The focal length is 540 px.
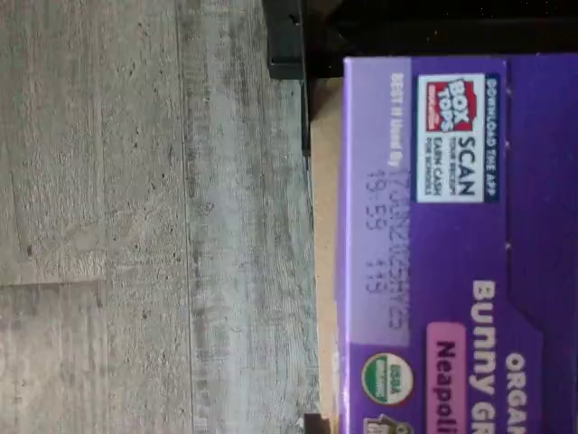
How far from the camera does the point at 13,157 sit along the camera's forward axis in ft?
1.270

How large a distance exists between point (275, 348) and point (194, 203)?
11.6 cm

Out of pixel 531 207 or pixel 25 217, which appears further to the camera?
pixel 25 217

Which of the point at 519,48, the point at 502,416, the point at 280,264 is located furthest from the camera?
the point at 280,264

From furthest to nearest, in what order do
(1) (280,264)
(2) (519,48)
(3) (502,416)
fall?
(1) (280,264) → (2) (519,48) → (3) (502,416)

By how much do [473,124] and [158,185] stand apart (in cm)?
30.9

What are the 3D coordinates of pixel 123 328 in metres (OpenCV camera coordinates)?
(-0.121, 0.071, 0.380)

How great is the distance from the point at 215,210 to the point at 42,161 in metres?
0.126

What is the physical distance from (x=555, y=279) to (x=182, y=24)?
0.349 metres

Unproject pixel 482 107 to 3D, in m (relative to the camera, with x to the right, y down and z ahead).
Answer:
(0.036, -0.023, 0.105)

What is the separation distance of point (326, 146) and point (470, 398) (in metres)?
0.223

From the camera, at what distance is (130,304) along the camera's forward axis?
0.381 metres

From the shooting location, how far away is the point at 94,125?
1.270 feet

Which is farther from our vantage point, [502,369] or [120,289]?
[120,289]

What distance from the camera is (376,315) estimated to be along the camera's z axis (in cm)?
10.6

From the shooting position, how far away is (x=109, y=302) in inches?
15.00

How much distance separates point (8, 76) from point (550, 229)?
0.397 m

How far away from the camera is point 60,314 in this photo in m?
0.381

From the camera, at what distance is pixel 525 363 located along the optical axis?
10.3 centimetres

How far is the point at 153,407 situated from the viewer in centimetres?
37.7

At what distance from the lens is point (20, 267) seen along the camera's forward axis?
0.383 metres

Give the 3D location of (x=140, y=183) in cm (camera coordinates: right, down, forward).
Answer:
(-11.0, -3.1, 38.5)

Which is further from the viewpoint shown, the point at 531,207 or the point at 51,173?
the point at 51,173
